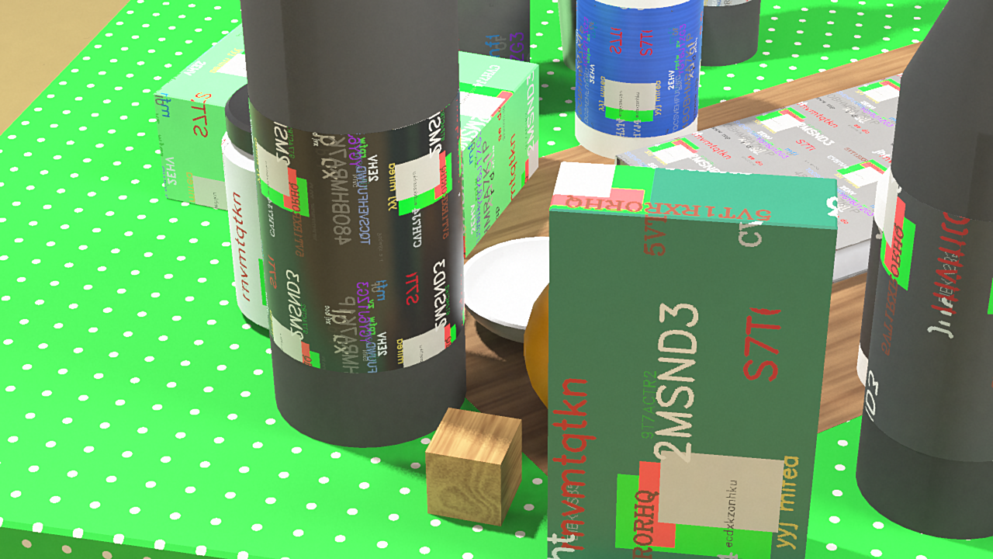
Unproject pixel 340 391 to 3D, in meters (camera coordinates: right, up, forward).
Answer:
(-0.067, -0.049, 0.810)

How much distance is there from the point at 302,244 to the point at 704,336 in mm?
185

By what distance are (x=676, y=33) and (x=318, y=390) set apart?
1.049 ft

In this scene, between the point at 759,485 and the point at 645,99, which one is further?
the point at 645,99

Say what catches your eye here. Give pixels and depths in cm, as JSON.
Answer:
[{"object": "box", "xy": [685, 360], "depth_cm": 69.1}]

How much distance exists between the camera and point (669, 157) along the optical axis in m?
1.01

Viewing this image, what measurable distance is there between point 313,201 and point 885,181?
25.0 centimetres

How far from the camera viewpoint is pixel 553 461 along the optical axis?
72.4 cm

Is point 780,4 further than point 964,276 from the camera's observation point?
Yes

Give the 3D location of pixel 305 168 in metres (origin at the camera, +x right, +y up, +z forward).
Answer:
(-0.077, 0.045, 0.755)

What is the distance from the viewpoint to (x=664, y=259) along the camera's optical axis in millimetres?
669

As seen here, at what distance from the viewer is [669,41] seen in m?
1.01

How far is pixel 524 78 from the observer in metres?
0.99

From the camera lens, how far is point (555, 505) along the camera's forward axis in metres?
0.74

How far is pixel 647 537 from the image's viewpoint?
29.02 inches

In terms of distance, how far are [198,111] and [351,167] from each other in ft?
0.82

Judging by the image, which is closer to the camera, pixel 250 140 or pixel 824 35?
pixel 250 140

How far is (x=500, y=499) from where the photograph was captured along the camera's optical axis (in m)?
0.77
